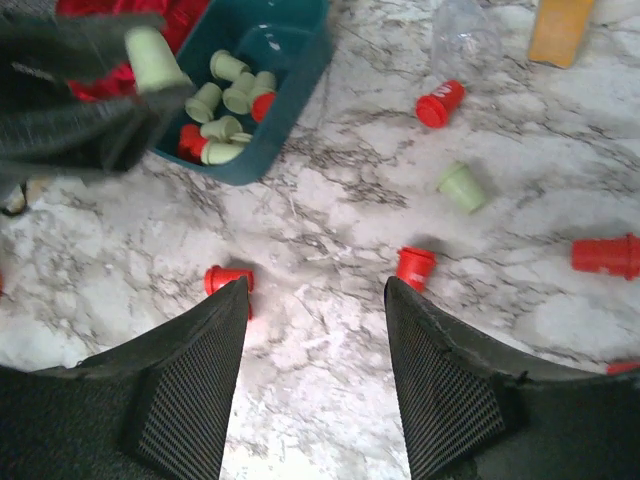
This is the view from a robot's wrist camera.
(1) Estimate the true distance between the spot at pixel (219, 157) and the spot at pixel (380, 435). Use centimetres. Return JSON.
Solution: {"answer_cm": 30.2}
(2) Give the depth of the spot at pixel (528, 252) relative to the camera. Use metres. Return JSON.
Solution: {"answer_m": 0.335}
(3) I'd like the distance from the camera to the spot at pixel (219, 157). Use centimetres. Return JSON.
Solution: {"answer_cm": 40.1}
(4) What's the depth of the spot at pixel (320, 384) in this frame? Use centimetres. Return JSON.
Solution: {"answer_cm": 35.7}
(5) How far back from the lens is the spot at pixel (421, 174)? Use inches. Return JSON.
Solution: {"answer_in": 15.2}
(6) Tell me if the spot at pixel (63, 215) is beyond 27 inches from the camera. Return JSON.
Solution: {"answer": false}
